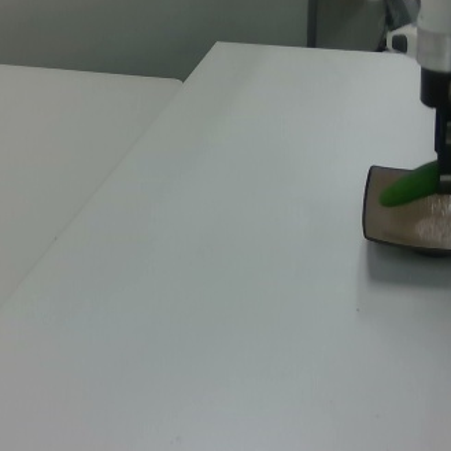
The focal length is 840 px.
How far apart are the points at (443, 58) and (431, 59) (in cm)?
1.6
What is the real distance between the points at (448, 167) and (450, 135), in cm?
5.0
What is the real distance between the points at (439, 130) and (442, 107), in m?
0.043
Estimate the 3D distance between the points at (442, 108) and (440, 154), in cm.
5.7
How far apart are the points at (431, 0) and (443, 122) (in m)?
0.157
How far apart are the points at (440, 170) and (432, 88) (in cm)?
10.8
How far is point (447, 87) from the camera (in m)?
1.038
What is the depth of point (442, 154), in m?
1.064
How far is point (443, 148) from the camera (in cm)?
105.6
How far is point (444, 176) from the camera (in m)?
1.112
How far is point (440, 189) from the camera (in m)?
1.133
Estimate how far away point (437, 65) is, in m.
1.021
